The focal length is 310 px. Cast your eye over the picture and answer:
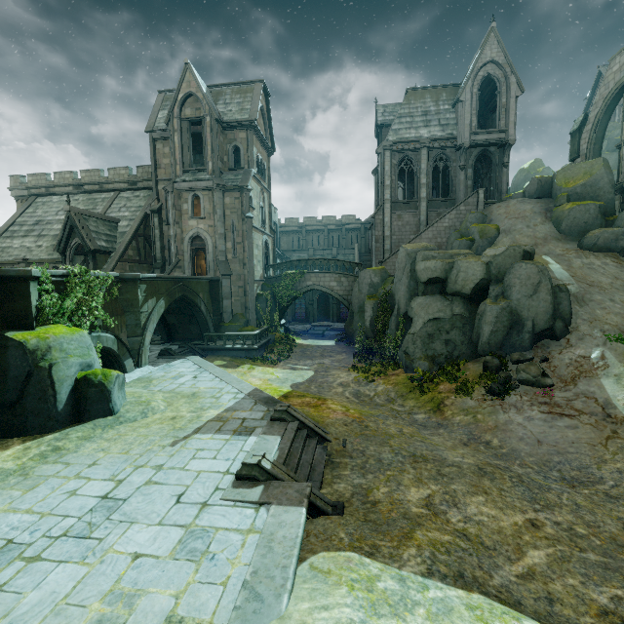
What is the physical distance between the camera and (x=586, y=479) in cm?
886

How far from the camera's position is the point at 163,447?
8539 millimetres

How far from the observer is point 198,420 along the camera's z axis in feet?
33.3

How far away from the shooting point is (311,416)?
11102 mm

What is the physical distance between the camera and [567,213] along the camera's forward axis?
20766 mm

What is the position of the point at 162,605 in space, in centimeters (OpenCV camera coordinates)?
(-206, 406, 430)

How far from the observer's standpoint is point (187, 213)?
26.0 meters

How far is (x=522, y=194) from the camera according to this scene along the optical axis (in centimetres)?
2523

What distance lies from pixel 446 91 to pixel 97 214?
34007 mm

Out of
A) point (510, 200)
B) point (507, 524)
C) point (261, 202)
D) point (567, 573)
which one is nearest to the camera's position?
point (567, 573)

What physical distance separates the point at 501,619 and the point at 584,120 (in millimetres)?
34830

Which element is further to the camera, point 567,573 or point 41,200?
point 41,200

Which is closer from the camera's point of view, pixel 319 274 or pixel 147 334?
pixel 147 334

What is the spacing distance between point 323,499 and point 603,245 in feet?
72.1

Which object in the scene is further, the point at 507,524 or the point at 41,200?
the point at 41,200

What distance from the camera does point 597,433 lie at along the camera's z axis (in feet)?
33.8

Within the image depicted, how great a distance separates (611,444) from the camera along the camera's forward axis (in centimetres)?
979

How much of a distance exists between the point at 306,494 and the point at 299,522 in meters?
0.75

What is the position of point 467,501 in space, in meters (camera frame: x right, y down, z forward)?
(3.74, 4.56, 7.50)

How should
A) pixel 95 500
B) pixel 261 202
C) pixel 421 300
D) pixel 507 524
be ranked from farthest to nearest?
pixel 261 202 > pixel 421 300 > pixel 507 524 > pixel 95 500

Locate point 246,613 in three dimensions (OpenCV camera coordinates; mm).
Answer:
(-874, 4009, 4145)

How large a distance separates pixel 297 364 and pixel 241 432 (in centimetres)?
1260

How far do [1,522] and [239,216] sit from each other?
23.3m
